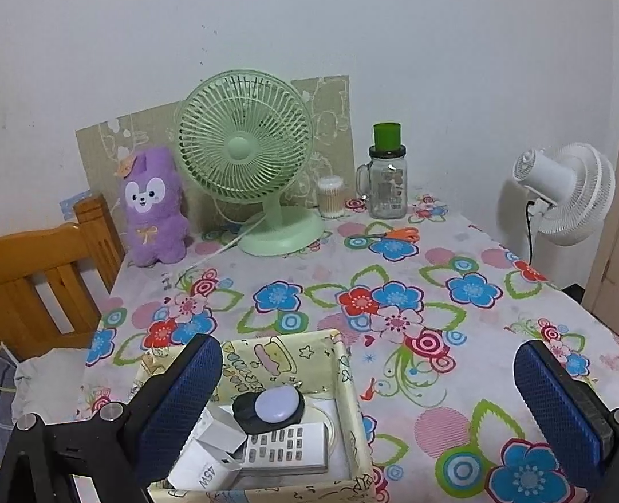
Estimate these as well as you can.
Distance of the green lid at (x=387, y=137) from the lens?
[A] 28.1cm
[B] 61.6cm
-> [B]
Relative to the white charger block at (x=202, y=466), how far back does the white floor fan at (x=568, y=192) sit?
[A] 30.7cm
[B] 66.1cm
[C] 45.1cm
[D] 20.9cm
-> [C]
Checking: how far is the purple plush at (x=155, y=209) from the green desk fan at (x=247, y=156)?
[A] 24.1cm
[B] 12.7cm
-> [A]
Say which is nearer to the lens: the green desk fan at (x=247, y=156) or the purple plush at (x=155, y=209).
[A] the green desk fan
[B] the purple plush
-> [A]
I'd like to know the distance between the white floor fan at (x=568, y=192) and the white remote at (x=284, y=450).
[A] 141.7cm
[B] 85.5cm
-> [B]
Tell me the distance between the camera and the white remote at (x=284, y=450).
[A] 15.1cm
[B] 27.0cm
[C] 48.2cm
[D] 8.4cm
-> [B]
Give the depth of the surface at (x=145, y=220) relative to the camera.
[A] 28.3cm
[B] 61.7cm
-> [B]
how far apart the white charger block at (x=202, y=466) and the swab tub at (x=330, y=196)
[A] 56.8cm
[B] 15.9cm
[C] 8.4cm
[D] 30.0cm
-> [A]
